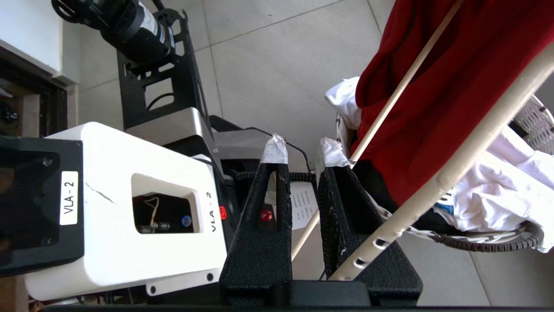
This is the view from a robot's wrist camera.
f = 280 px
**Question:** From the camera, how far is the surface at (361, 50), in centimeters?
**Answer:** about 93.9 centimeters

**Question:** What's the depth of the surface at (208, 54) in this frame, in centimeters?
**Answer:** about 107.1 centimeters

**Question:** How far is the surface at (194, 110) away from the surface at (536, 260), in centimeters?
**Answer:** about 88.6 centimeters

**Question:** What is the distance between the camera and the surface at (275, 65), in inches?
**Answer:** about 39.3 inches

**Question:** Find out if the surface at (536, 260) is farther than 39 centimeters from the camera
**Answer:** yes

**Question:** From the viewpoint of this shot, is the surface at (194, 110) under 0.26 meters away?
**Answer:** no

